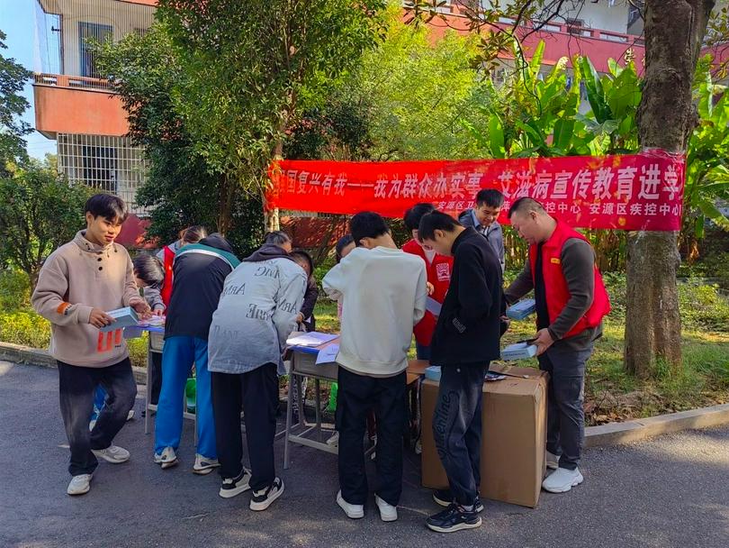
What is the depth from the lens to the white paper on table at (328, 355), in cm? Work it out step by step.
Edge pixels: (317, 354), (337, 354)
Real size parallel to the image plane ≈ 13.0 cm
Apparent size = 337 - 317 = 20 px
Focal length ≈ 570 px
Depth = focal length × real size / apparent size = 570 × 13.0 / 20 = 370.5 cm
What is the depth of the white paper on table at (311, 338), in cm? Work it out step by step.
Edge pixels: (288, 339), (335, 339)
Real size parallel to the image plane ≈ 33.5 cm
Apparent size = 335 - 288 = 47 px
Depth = focal length × real size / apparent size = 570 × 33.5 / 47 = 406.3 cm
